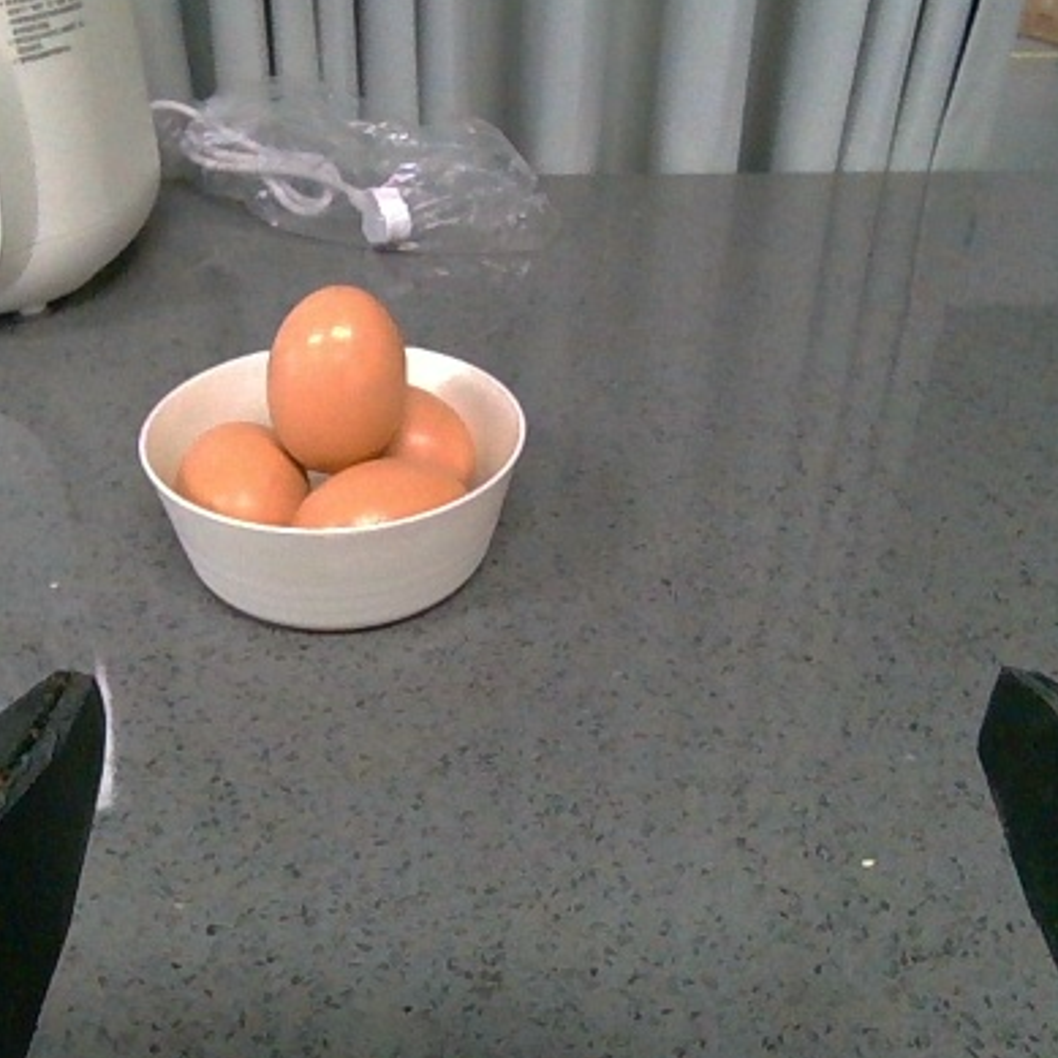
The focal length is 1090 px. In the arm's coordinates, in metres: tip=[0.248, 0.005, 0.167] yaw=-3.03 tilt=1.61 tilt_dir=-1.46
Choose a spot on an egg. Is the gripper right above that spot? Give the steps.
Egg: pixel (338, 371)
Going straight down, the gripper lands: below the picture
Error right in the picture ≈ -0.038 m
Error up in the picture ≈ 0.216 m
Picture right, in the arm's axes = (cos(yaw), sin(yaw)) = (cos(-3.03), sin(-3.03)) = (-0.994, -0.111)
Picture up, in the arm's axes = (-sin(yaw), cos(yaw)) = (0.111, -0.994)
Move = error right × picture right + error up × picture up = -0.038 × (-0.994, -0.111) + 0.216 × (0.111, -0.994) = (0.062, -0.210) m
Goal = tip + move = (0.248, 0.005) + (0.062, -0.210) = (0.310, -0.205) m
Length of the move = √(0.062² + (-0.210)²) = 0.219 m
Lined up (within 0.02 m)? 0.219 ≥ 0.02, so no
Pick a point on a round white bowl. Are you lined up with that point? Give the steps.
Round white bowl: pixel (338, 577)
Going straight down, the gripper lands: below the picture
Error right in the picture ≈ -0.038 m
Error up in the picture ≈ 0.172 m
Picture right, in the arm's axes = (cos(yaw), sin(yaw)) = (cos(-3.03), sin(-3.03)) = (-0.994, -0.111)
Picture up, in the arm's axes = (-sin(yaw), cos(yaw)) = (0.111, -0.994)
Move = error right × picture right + error up × picture up = -0.038 × (-0.994, -0.111) + 0.172 × (0.111, -0.994) = (0.057, -0.167) m
Goal = tip + move = (0.248, 0.005) + (0.057, -0.167) = (0.305, -0.162) m
Length of the move = √(0.057² + (-0.167)²) = 0.176 m
Lined up (within 0.02 m)? 0.176 ≥ 0.02, so no
